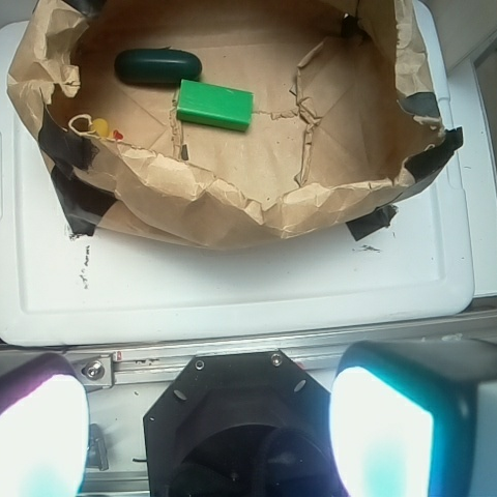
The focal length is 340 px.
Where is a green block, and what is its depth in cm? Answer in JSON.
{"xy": [214, 105], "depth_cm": 31.3}
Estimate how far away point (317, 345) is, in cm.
34.1
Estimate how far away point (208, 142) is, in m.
0.321
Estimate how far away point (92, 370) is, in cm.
34.0
